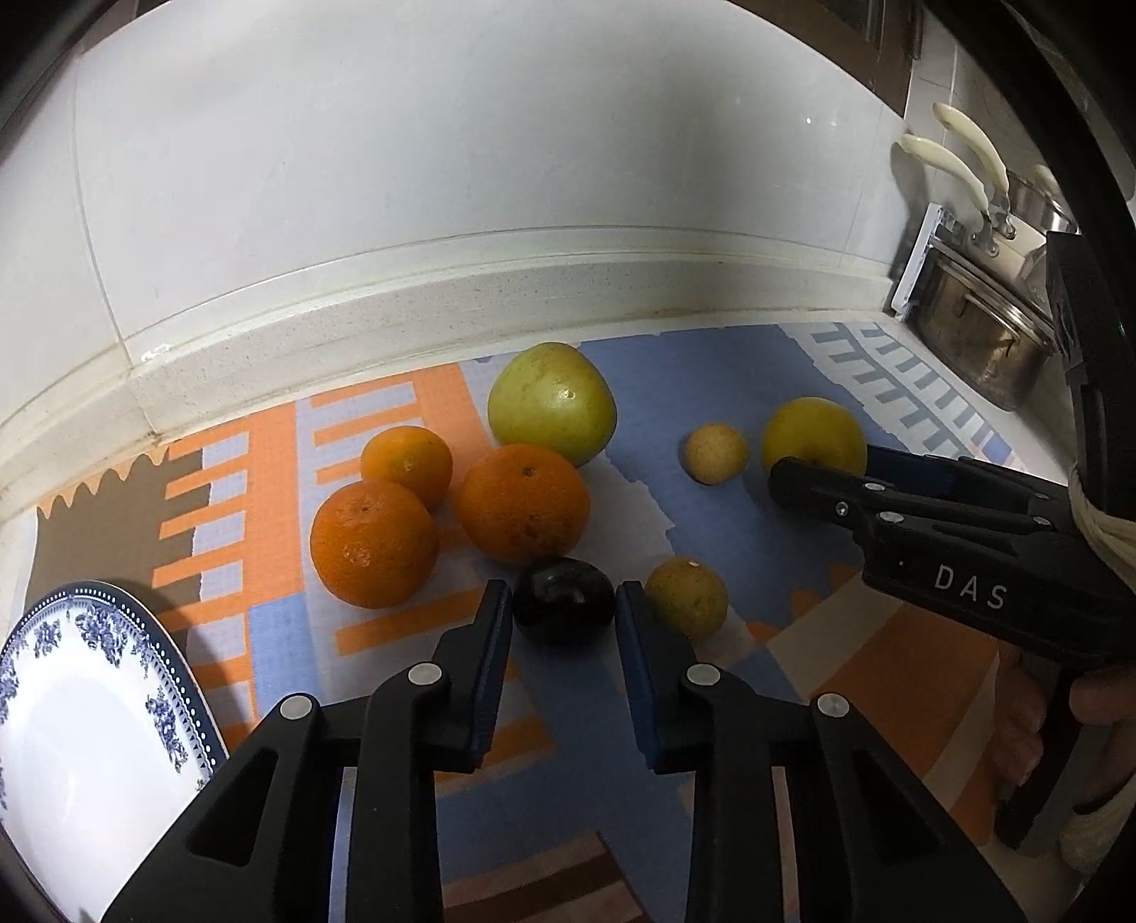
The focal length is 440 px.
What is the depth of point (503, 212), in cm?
20.5
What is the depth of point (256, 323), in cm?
17.3
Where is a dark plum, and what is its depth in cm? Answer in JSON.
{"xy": [564, 601], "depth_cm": 11.3}
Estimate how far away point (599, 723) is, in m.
0.112
